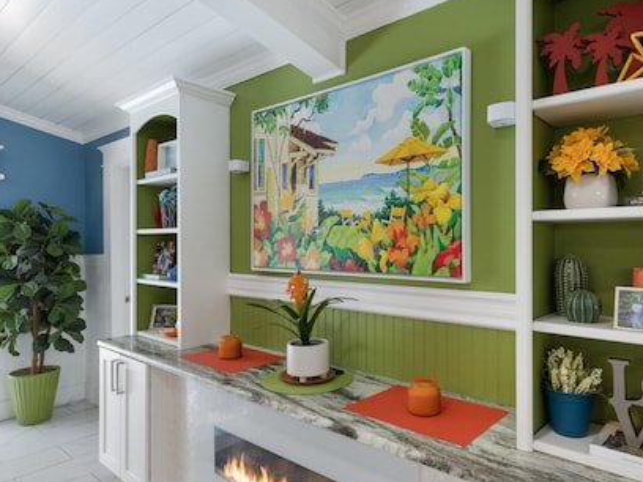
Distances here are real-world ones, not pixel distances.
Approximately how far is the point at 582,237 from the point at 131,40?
254 centimetres

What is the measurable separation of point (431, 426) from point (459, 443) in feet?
0.47

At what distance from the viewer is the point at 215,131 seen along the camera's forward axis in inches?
106

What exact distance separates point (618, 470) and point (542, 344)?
0.37 meters

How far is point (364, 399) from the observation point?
65.6 inches

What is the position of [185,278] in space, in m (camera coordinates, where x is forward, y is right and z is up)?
(2.56, -0.75, -0.21)

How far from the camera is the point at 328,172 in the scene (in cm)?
211

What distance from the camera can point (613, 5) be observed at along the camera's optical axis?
121 centimetres

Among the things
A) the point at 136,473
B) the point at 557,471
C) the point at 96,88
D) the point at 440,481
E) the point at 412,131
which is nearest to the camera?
the point at 557,471

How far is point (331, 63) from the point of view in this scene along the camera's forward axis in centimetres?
206

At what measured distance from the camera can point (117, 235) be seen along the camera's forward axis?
402cm

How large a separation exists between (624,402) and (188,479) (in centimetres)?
214

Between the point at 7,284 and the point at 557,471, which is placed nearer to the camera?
the point at 557,471

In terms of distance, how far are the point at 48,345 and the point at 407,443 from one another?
144 inches

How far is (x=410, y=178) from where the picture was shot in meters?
1.77

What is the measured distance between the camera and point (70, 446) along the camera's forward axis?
3525mm

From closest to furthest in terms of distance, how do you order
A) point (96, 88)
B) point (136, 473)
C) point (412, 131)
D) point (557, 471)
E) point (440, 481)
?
point (557, 471), point (440, 481), point (412, 131), point (136, 473), point (96, 88)

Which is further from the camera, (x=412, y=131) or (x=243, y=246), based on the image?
(x=243, y=246)

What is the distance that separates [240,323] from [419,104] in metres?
1.66

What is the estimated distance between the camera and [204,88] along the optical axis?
2.61 metres

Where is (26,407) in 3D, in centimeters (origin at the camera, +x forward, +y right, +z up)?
(392, -241, -139)

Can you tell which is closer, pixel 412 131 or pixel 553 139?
pixel 553 139

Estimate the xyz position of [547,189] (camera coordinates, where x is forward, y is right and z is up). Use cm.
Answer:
(131, 73, 16)
